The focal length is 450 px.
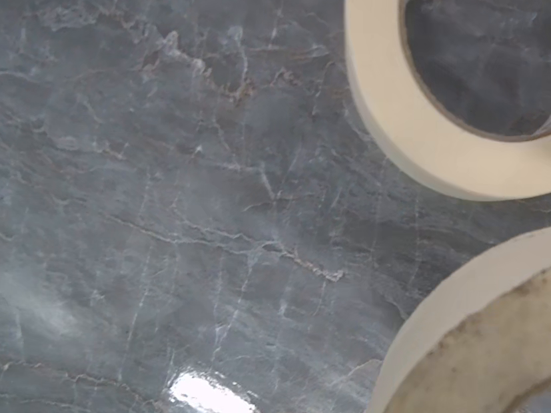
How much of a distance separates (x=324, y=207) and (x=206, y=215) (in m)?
0.047

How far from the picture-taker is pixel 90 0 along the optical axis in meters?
0.205

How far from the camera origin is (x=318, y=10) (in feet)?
0.623

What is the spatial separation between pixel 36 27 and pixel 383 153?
140 mm

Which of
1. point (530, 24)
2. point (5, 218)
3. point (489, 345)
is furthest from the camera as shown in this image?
point (5, 218)

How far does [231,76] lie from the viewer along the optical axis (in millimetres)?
195

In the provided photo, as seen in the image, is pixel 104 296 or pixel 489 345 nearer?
pixel 489 345

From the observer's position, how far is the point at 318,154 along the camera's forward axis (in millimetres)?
188

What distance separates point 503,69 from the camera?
6.91 inches

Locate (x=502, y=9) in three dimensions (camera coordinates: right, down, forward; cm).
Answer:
(9.5, -7.9, 17.6)

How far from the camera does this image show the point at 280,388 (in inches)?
7.42

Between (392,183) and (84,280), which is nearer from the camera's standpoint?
(392,183)

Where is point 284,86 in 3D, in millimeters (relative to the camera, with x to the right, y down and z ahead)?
(6, -46, 191)

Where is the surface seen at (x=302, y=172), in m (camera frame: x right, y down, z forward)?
(0.013, -0.013, 0.189)

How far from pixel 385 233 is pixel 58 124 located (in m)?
0.133

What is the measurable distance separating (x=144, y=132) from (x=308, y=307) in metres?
0.092

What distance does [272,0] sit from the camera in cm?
19.3

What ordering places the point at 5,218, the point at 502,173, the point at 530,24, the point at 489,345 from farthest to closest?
1. the point at 5,218
2. the point at 530,24
3. the point at 502,173
4. the point at 489,345

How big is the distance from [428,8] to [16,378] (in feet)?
0.707

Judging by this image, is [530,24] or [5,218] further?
[5,218]

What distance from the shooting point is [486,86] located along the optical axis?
0.177 m

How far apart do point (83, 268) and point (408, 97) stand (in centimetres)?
14.2

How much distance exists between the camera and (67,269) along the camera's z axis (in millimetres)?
204
